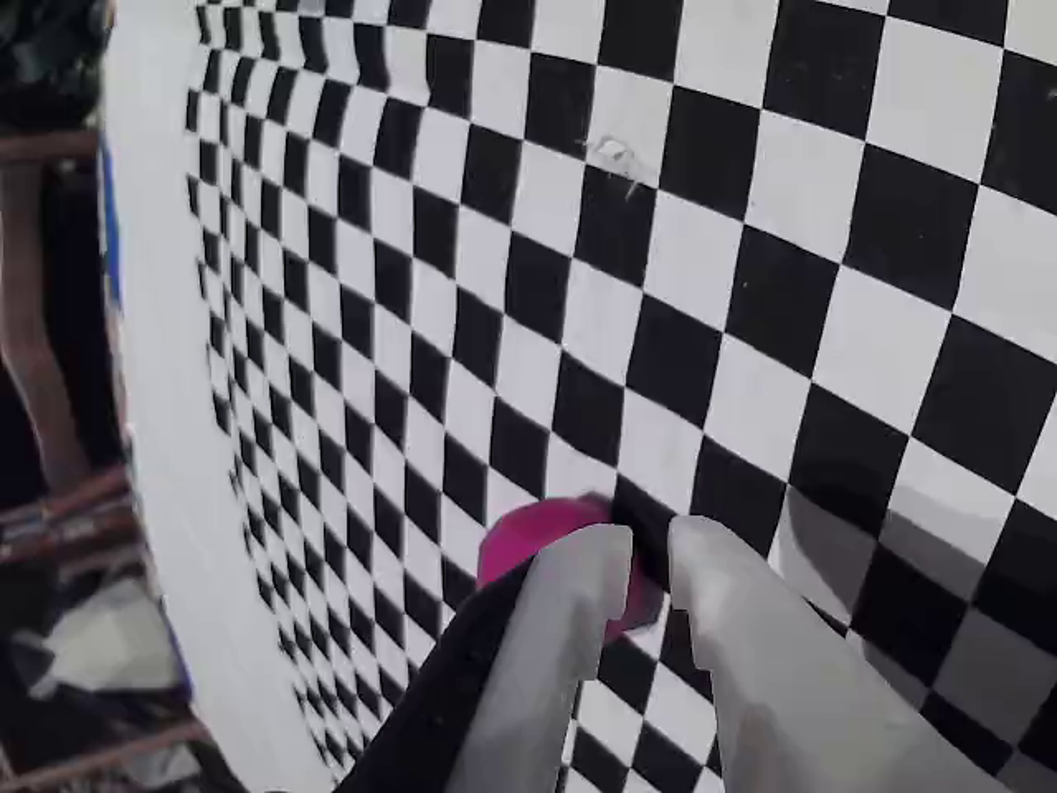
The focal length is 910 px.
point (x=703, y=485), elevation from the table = 0.0 inches.
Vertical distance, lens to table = 4.7 inches.
